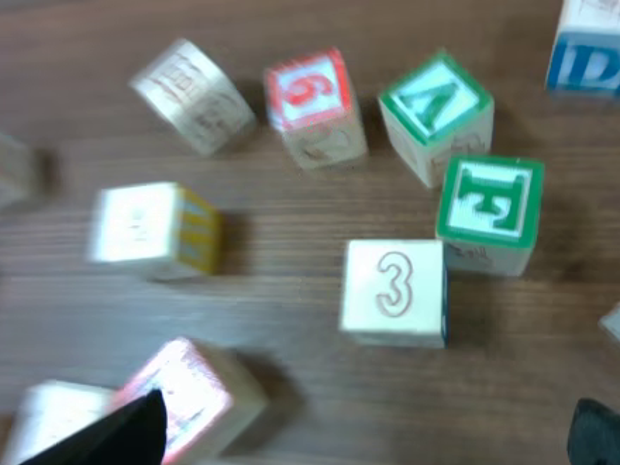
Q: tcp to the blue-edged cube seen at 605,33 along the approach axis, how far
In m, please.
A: 0.103 meters
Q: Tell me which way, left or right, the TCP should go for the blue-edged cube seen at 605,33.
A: Right
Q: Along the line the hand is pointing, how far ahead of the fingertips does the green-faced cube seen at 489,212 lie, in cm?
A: 6.6 centimeters
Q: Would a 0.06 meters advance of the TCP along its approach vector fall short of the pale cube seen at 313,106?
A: Yes
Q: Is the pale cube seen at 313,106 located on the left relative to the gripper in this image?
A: Yes
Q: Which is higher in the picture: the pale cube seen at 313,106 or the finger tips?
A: The pale cube seen at 313,106
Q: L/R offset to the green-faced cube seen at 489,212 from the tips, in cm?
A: Right by 3.9 centimeters
